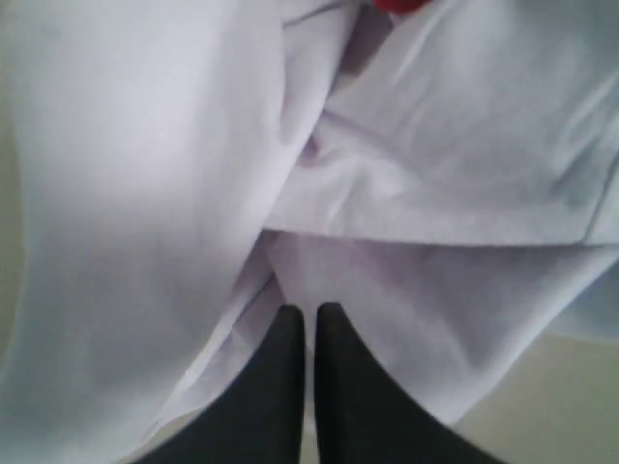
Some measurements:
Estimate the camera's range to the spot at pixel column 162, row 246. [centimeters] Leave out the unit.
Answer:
14.6
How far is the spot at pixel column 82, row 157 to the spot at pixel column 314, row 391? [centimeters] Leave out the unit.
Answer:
9.6
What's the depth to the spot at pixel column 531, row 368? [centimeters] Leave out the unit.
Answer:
14.5
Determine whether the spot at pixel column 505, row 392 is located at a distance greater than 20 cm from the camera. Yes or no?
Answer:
no
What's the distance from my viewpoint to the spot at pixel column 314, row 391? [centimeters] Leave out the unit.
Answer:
10.3
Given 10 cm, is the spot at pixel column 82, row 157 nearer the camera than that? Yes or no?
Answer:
no
